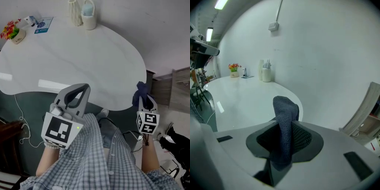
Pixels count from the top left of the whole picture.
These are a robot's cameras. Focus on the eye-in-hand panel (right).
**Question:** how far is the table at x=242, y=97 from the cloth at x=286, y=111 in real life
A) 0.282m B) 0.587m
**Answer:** A

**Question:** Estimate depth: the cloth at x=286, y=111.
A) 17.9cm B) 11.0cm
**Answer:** B

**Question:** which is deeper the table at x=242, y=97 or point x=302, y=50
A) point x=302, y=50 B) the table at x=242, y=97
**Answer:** A

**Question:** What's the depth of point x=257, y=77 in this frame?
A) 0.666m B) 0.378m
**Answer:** A

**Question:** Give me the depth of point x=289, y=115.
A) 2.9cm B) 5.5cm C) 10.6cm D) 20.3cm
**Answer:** C

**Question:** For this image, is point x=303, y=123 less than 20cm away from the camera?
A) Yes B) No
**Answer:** A

